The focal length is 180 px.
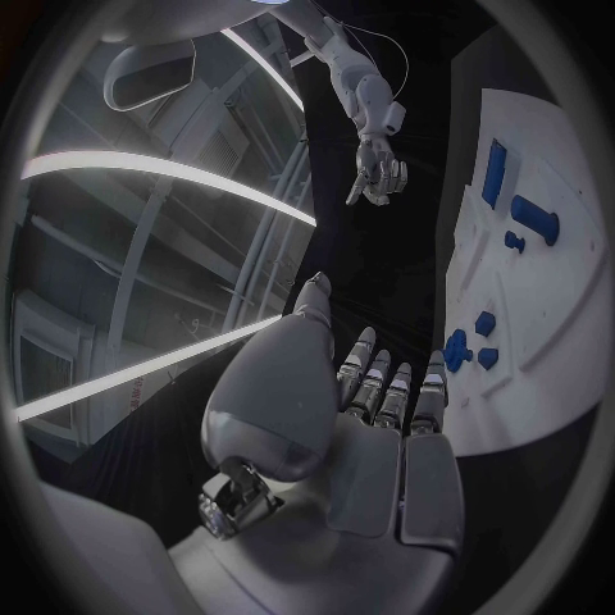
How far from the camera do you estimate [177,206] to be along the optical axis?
5.724 feet

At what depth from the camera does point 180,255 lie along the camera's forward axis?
1.925 m

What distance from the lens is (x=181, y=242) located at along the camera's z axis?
1.889 m

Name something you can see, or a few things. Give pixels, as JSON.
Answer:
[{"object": "board", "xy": [563, 295]}]

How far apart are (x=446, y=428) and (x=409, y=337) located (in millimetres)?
925

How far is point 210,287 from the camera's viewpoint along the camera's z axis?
2.390 meters

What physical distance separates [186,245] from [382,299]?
240.2 centimetres

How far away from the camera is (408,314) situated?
3.559ft

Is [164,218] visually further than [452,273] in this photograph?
Yes

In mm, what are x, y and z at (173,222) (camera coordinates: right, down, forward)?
(-1760, -894, 1745)

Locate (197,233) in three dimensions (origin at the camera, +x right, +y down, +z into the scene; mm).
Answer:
(-1560, -835, 2058)

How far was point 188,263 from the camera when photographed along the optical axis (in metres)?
2.049

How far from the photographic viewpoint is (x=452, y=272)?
0.986ft

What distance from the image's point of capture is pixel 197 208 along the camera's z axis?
77.14 inches

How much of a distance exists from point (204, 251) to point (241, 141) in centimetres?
158.1

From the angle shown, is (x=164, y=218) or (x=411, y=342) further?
(x=164, y=218)

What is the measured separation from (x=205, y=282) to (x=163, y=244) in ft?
2.514
